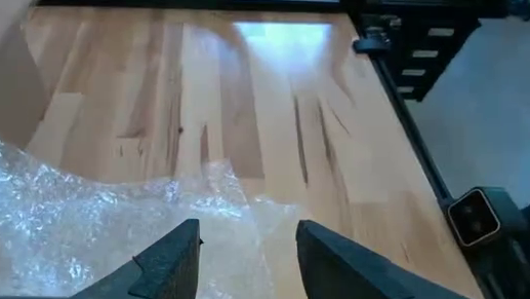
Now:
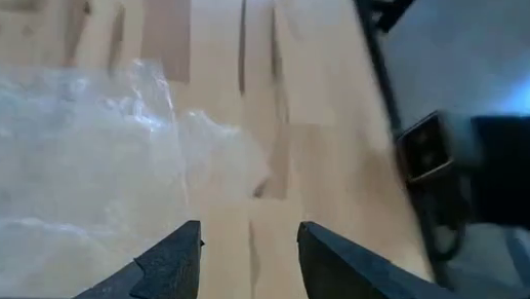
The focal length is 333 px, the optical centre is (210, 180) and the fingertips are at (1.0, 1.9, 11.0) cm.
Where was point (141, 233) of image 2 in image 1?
out of view
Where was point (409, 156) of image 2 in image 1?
[459, 225]
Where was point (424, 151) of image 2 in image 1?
[472, 220]
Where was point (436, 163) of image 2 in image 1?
[486, 230]
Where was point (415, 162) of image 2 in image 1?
[466, 230]
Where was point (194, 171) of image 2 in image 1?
[267, 244]
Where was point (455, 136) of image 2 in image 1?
[500, 206]
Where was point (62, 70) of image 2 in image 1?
[164, 179]
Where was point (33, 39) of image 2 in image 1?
[143, 158]
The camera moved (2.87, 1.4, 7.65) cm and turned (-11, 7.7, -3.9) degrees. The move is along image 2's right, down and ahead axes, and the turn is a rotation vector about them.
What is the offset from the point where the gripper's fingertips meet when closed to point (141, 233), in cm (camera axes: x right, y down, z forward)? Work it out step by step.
Same point in image 1: out of view, so can't triangulate
Depth by eye ≈ 23.1 cm
Right of the camera = (x - centre x) × depth / focal length = (141 - 210) × 23.1 / 333 = -4.8 cm
Down from the camera = (y - centre y) × depth / focal length = (233 - 180) × 23.1 / 333 = 3.7 cm
From the fingertips = (right, down, depth) - fingertips = (-4.8, 3.7, 23.1) - (1.0, 1.9, 11.0) = (-5.8, 1.8, 12.1) cm
Between the fingers? no
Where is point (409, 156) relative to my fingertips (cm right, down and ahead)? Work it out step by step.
Same point in image 1: (459, 225)
Lens distortion: small
Corrected for the turn = (459, 225) rotated by (11, -7.7, 3.9) degrees = (392, 174)
Shift in y = 174 - 156 = 18 px
Pixels from centre = 174 - 180 = -6 px
Depth = (focal length × move down - pixels from centre × move ahead) / shift = (333 × 1.4 - (-6) × 7.65) / 18 = (466.2 - (-45.9)) / 18 = 512.1 / 18 = 28.5 cm
Right of the camera = (x - centre x) × depth / focal length = (409 - 210) × 28.5 / 333 = 17.0 cm
Down from the camera = (y - centre y) × depth / focal length = (156 - 180) × 28.5 / 333 = -2.1 cm
From the fingertips = (right, down, depth) - fingertips = (17.0, -2.1, 28.5) - (1.0, 1.9, 11.0) = (16.0, -4.0, 17.5) cm
Between the fingers? no
